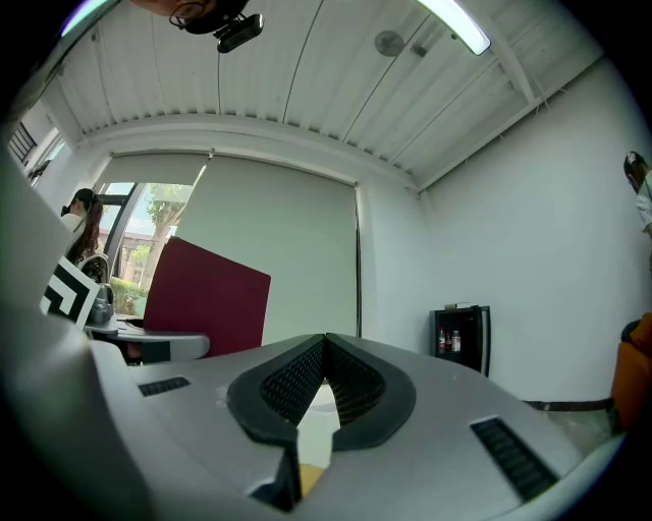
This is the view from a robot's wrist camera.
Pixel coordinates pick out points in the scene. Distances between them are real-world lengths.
range the spot at pixel (449,180) to the spot at pixel (358,209): 1.36 meters
camera range to the spot at pixel (449,180): 1.60 meters
depth excess of the spot at pixel (389,161) over the spot at pixel (429,334): 0.40 meters
lens-to-spot at pixel (447,355) distance: 0.98 meters
the spot at pixel (261,231) distance from viewpoint: 1.30 meters
deeper of the spot at pixel (358,209) and the spot at pixel (422,343): The spot at pixel (358,209)
